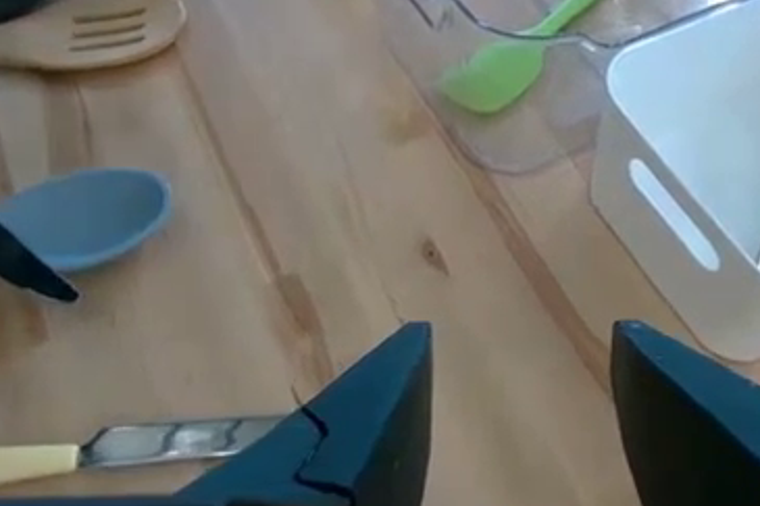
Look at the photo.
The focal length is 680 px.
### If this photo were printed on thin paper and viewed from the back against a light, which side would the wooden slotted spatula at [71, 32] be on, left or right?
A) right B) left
A

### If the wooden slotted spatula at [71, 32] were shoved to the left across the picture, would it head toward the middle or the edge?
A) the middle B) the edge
B

